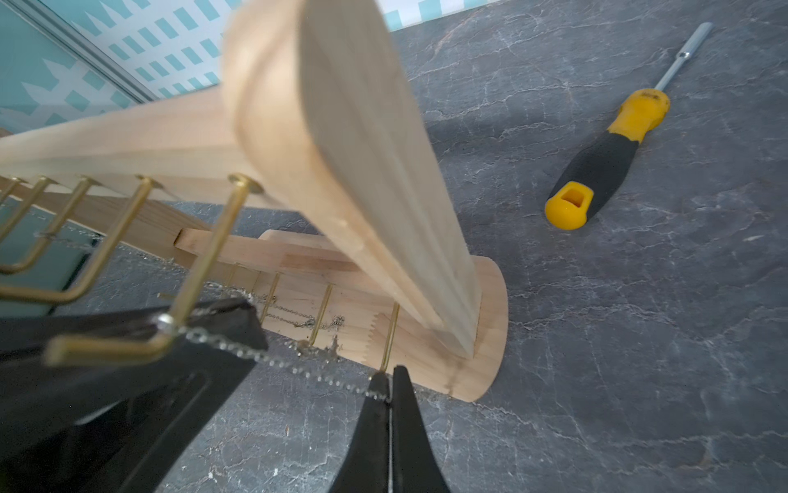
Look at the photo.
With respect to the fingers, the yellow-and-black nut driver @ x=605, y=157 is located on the right.
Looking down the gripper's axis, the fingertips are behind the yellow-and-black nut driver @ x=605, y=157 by 12.1cm.
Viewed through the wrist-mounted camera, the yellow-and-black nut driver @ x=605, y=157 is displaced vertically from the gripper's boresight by 5.1cm up.
